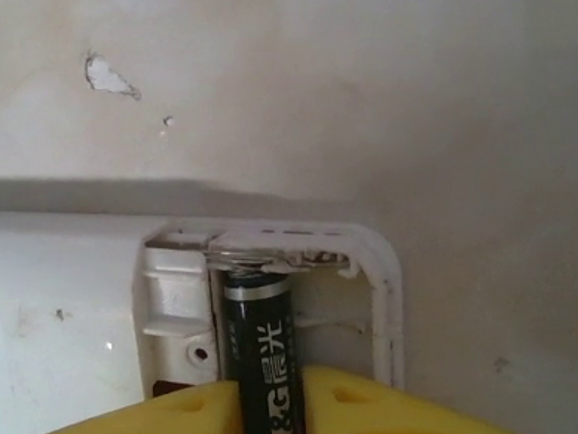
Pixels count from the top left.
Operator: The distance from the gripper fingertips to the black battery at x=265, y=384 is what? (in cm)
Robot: 1.0
